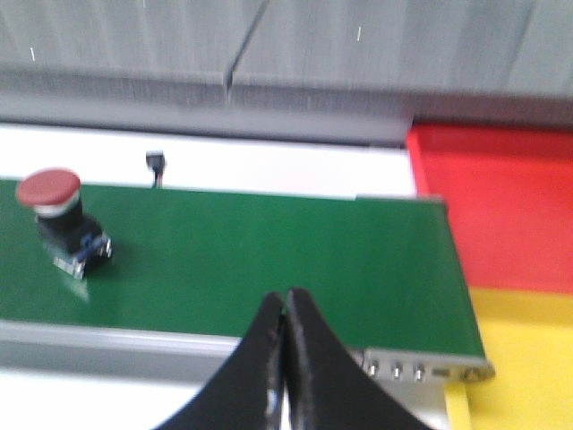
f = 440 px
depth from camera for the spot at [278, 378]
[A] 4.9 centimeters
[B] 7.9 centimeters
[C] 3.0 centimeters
B
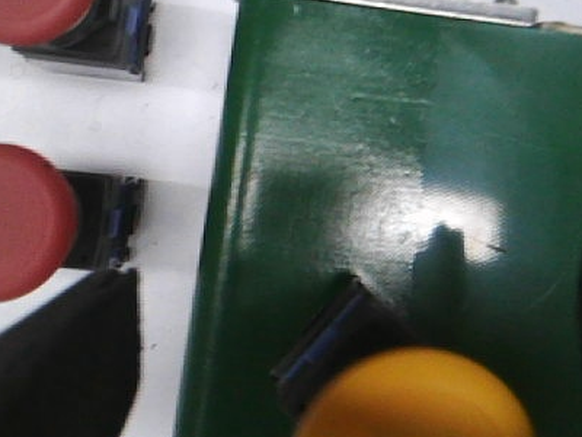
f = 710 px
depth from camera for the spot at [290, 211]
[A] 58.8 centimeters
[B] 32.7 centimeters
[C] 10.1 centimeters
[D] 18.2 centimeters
D
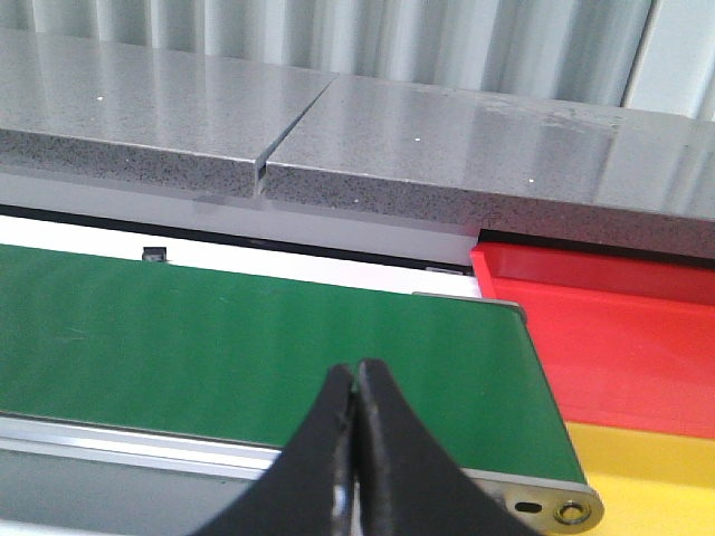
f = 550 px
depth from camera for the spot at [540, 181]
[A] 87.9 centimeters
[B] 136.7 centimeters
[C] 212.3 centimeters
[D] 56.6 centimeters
D
